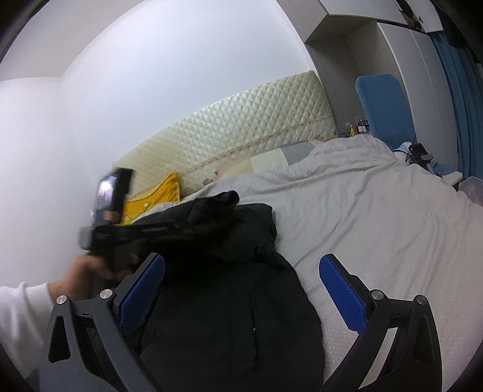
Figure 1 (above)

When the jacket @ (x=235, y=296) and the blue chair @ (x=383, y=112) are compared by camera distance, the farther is the blue chair.
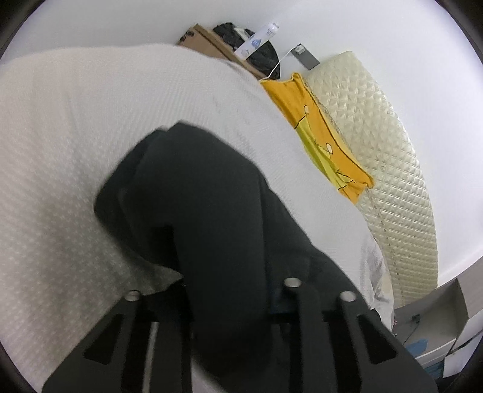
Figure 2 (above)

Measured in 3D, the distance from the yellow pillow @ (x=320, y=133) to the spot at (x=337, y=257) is 48.4 centimeters.
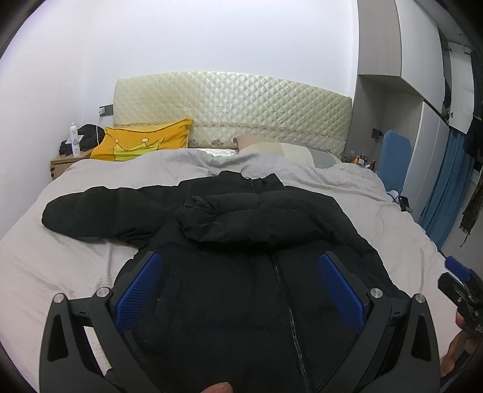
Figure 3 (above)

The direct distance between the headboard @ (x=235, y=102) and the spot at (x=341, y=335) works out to 115.5 centimeters.
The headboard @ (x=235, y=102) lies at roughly 101.8 centimeters from the camera.
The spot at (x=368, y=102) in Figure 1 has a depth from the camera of 60.7 centimeters.
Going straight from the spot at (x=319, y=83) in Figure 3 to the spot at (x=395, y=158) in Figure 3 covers 72.6 centimeters.
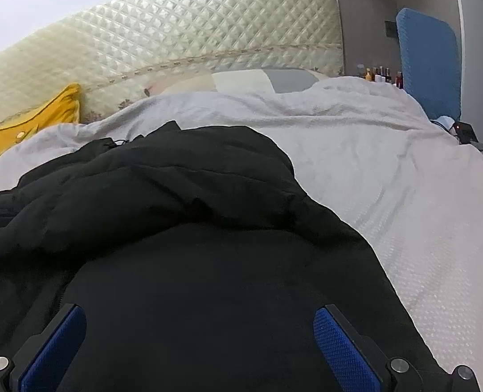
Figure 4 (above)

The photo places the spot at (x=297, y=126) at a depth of 53.2 centimeters.
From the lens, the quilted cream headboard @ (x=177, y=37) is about 88.8 centimeters away.
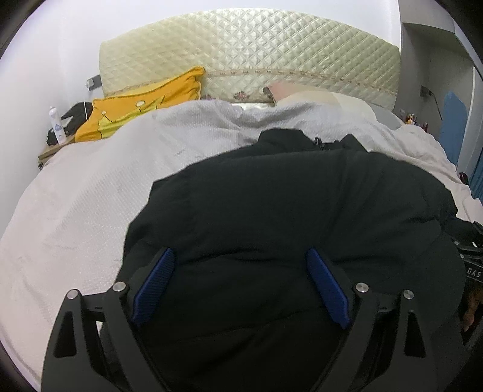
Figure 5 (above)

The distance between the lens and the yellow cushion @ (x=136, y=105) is 59.2 centimeters.
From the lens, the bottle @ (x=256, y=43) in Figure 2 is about 48.6 centimeters away.
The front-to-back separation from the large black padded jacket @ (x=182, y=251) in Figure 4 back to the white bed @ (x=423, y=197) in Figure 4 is 11.7 centimeters.
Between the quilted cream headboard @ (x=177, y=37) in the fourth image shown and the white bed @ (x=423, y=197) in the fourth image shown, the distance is 95.2 centimeters.
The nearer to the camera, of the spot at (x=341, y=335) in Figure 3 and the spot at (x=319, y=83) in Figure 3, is the spot at (x=341, y=335) in Figure 3.
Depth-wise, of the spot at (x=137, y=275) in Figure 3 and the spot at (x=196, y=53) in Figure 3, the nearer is the spot at (x=137, y=275) in Figure 3.
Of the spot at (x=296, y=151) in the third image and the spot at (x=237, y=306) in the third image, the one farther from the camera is the spot at (x=296, y=151) in the third image.
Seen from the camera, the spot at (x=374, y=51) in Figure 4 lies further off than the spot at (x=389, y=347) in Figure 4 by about 90.4 centimeters.
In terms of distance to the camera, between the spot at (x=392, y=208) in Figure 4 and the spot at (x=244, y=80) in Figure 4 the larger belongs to the spot at (x=244, y=80) in Figure 4.
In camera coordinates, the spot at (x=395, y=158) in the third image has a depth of 82.9 centimeters.
